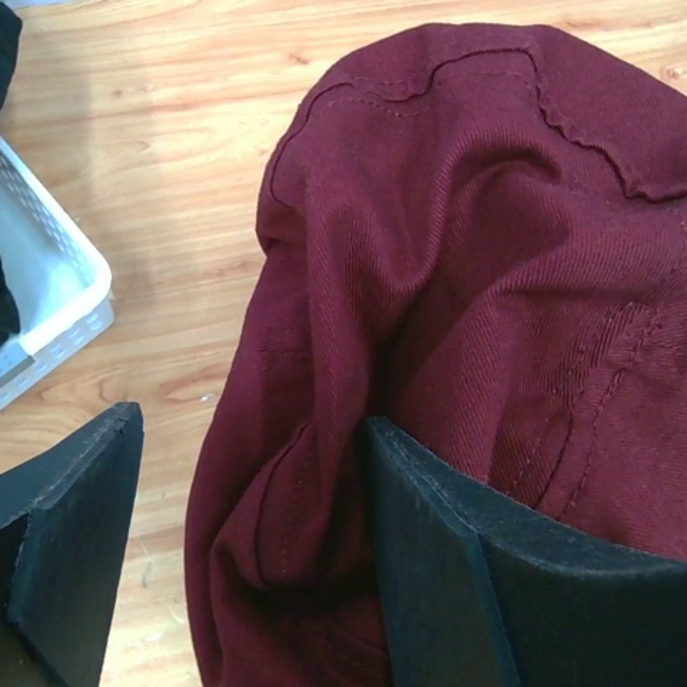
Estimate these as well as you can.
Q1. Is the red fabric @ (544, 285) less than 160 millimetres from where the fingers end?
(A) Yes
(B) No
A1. (A) Yes

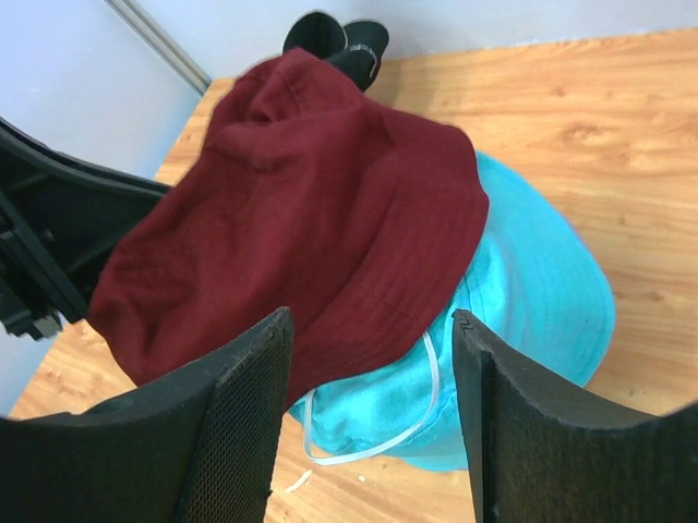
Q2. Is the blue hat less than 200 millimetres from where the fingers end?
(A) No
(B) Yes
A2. (B) Yes

